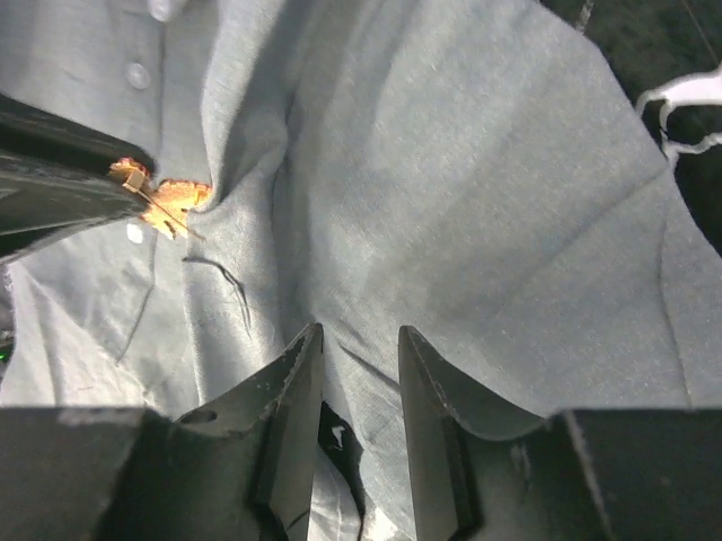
The pale button at (139, 78) lies roughly 0.18 m from the fingertips.
From the fingertips, the distance to the small orange-red brooch at (174, 197) comes to 0.08 m.
The camera sees the grey shirt at (442, 168) at a depth of 0.14 m.
